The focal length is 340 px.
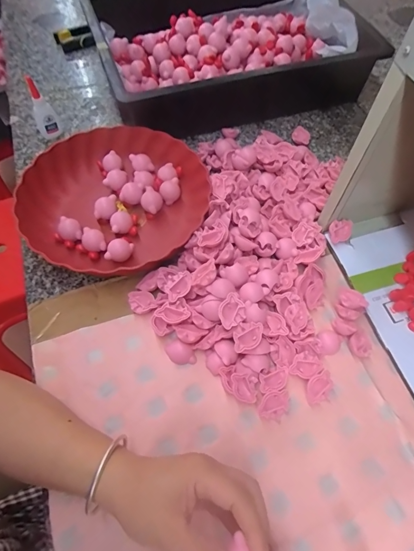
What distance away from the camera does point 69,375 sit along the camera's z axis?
36.2cm

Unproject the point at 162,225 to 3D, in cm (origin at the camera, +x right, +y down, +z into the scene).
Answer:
(-6.1, -6.8, 47.7)

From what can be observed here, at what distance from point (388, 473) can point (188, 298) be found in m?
0.27

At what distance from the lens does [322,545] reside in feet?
0.94

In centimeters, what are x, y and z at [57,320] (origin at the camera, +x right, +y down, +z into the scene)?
(-17.0, 5.2, 39.2)

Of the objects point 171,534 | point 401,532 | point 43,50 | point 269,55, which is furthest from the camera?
point 43,50

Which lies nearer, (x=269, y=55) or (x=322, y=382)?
(x=322, y=382)

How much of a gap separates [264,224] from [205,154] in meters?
0.16

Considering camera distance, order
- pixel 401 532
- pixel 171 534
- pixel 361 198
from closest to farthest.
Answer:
1. pixel 171 534
2. pixel 401 532
3. pixel 361 198

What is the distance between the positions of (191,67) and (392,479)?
60.5 centimetres

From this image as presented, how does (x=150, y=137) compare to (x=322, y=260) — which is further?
(x=150, y=137)

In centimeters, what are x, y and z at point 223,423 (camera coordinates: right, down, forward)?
(1.8, 15.3, 34.0)

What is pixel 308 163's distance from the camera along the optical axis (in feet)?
1.68

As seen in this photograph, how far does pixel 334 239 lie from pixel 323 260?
0.03 metres

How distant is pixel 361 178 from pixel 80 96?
0.49 metres

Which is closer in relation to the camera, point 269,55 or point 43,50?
point 269,55

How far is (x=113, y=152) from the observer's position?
1.624ft

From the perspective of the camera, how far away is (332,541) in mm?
287

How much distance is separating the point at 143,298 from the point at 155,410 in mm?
127

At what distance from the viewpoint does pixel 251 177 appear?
51.1 centimetres

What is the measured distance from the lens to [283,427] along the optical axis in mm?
338

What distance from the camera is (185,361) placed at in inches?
14.40

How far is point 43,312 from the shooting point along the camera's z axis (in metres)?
0.40
